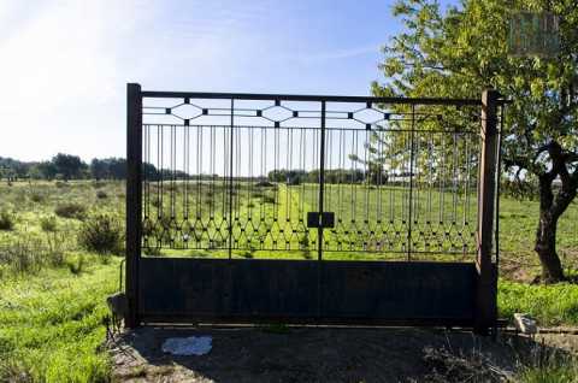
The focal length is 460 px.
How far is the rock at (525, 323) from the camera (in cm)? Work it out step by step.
Opposite edges: (514, 322), (536, 322)
Actual span ≈ 25.8 cm
Apparent span = 536 − 514 = 22 px
Depth = focal length × actual span / apparent span = 460 × 25.8 / 22 = 539.5 cm
